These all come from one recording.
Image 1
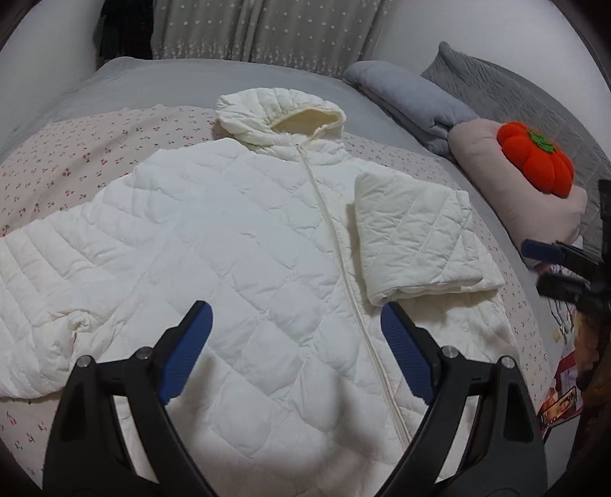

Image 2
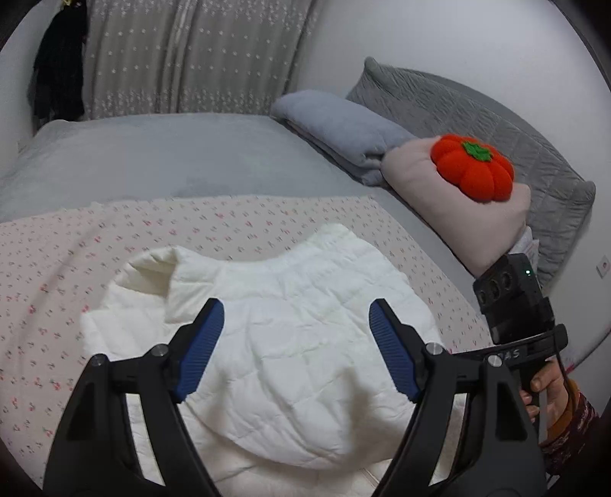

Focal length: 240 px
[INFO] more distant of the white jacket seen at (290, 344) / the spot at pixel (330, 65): spot at pixel (330, 65)
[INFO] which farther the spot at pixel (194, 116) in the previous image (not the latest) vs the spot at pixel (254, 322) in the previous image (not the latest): spot at pixel (194, 116) in the previous image (not the latest)
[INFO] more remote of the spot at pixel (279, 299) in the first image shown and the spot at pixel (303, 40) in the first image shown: spot at pixel (303, 40) in the first image shown
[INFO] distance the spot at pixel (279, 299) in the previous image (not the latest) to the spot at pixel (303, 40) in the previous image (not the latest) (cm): 249.4
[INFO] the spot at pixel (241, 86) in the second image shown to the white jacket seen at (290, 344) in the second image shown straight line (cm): 247.7
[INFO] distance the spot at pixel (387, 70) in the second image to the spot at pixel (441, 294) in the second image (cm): 163.8
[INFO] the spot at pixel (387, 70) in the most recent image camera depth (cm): 126.7
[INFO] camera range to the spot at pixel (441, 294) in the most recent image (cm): 44.6
